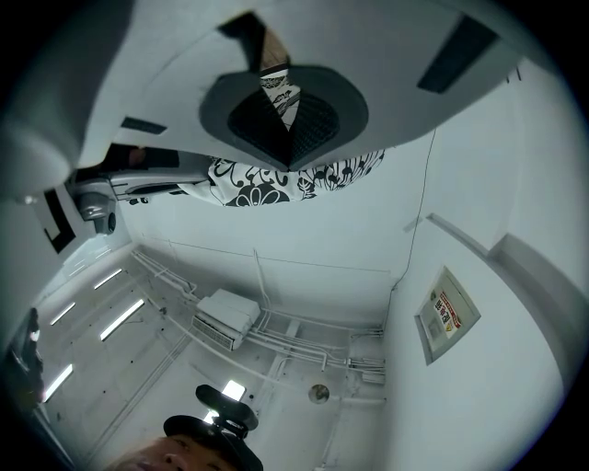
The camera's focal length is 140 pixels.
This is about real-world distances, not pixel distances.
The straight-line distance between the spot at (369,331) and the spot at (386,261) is 0.95 m.
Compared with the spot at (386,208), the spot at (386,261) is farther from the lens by 0.17 m.
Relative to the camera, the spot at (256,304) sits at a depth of 1.81 m.
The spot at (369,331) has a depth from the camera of 1.38 m.
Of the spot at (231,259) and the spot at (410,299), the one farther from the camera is the spot at (231,259).
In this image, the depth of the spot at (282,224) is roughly 1.37 m.
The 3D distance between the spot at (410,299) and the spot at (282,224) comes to 1.45 m.
